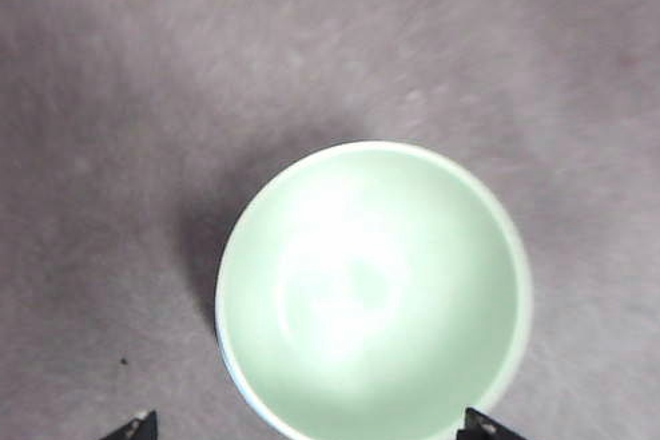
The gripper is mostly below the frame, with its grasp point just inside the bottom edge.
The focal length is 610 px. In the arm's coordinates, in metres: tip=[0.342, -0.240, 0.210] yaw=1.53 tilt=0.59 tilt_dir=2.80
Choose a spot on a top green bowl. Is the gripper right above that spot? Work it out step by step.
Top green bowl: at (373, 301)
Where the gripper would land: (237, 431)
Offset right in the picture ~ 0.075 m
Offset up in the picture ~ 0.072 m
Picture right, in the arm's axes = (cos(yaw), sin(yaw)) = (cos(1.53), sin(1.53)) = (0.041, 0.999)
Picture up, in the arm's axes = (-sin(yaw), cos(yaw)) = (-0.999, 0.041)
Move = offset right * picture right + offset up * picture up = 0.075 * (0.041, 0.999) + 0.072 * (-0.999, 0.041) = (-0.069, 0.078) m
Target = tip + move = (0.342, -0.240) + (-0.069, 0.078) = (0.273, -0.162) m
Length of the move = sqrt((-0.069)**2 + 0.078**2) = 0.104 m
Lined up (within 0.02 m)? 0.104 >= 0.02, so no
